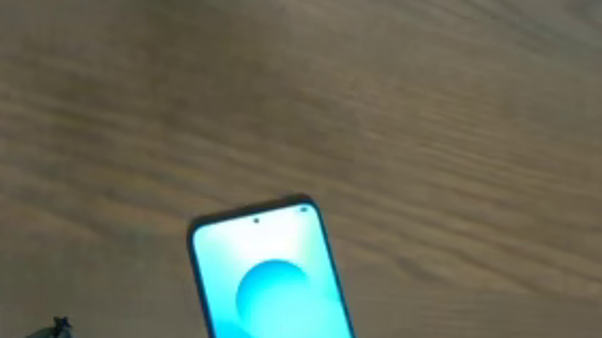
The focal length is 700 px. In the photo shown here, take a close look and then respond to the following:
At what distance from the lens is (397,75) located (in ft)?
1.538

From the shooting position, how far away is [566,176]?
0.495m

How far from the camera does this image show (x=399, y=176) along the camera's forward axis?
0.446 meters

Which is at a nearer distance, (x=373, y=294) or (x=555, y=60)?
(x=373, y=294)

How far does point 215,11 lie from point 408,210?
0.172 m

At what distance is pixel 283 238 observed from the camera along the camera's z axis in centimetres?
40.0

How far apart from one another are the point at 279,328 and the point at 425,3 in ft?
0.836

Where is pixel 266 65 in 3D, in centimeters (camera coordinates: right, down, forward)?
(-2.0, -6.4, 43.8)

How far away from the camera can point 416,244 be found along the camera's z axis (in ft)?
1.433

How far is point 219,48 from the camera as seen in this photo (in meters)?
0.431

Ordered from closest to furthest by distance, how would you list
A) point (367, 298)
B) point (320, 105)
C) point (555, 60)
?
point (367, 298), point (320, 105), point (555, 60)

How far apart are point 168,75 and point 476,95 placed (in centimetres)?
21.3

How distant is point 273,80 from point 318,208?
84mm

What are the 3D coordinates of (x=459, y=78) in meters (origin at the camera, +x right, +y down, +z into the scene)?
(0.114, -0.065, 0.487)

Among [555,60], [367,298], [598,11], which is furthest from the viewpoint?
[598,11]

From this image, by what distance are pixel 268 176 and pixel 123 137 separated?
0.082 metres

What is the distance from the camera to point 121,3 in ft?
1.372

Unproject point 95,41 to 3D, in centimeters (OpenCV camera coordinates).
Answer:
(-11.1, -7.1, 40.7)

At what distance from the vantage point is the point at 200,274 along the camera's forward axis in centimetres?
38.5

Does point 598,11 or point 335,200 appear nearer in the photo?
point 335,200

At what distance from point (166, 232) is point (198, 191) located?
0.028 m

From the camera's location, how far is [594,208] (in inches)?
19.52
